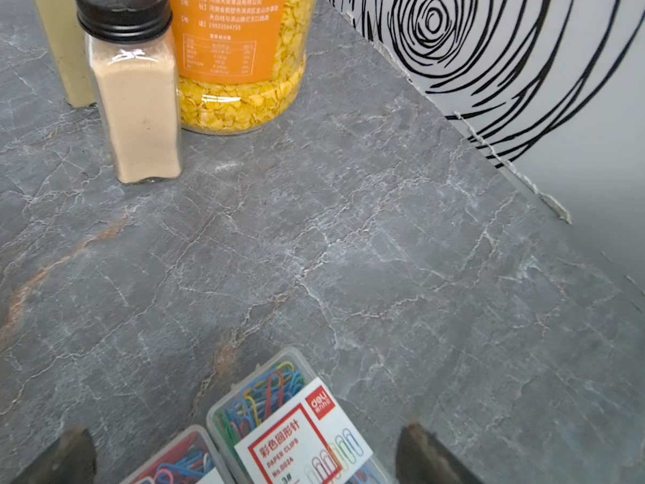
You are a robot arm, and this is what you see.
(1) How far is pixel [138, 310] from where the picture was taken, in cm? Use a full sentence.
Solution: From where the picture was taken, pixel [138, 310] is about 18.1 centimetres away.
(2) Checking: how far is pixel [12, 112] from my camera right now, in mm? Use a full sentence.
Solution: Relative to the camera, pixel [12, 112] sits at a depth of 215 millimetres.
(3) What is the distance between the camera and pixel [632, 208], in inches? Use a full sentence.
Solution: From where the picture was taken, pixel [632, 208] is about 12.9 inches away.
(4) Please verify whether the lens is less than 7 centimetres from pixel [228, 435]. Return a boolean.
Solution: False
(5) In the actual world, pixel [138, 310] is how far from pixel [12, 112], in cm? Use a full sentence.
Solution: The Euclidean distance from pixel [138, 310] to pixel [12, 112] measures 17.3 centimetres.
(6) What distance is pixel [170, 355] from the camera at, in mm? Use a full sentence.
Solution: The range from the camera to pixel [170, 355] is 176 millimetres.
